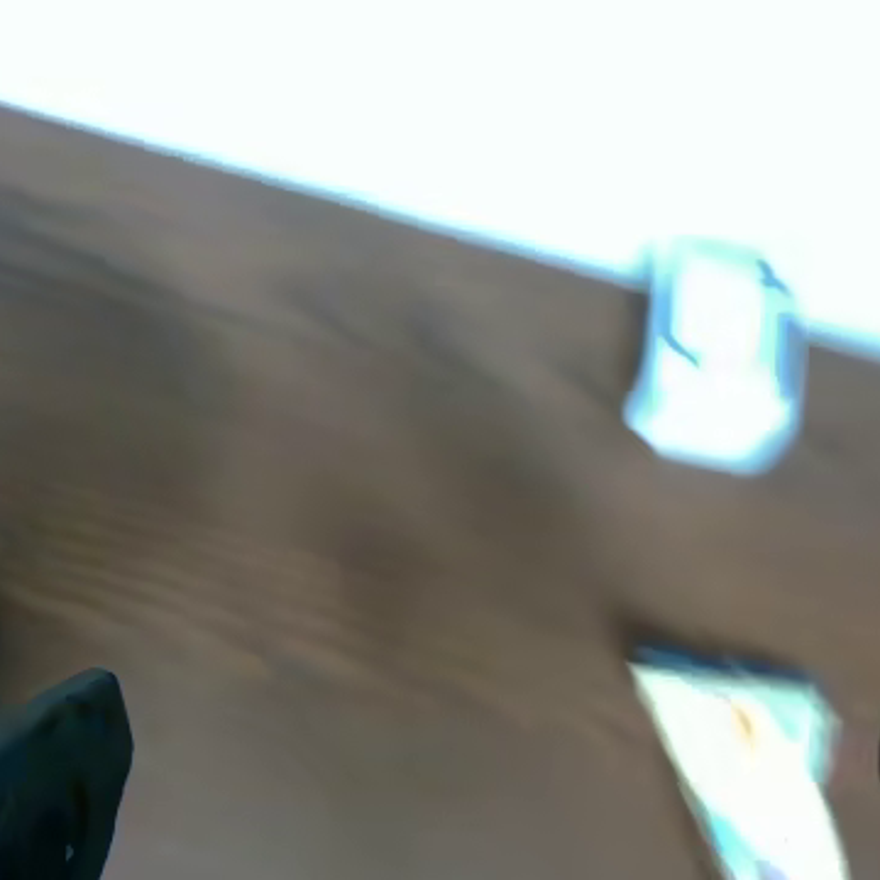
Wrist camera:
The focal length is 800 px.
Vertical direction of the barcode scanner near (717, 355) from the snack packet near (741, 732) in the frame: up
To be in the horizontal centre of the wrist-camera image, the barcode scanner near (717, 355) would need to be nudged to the left.
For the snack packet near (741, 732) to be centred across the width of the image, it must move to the left.
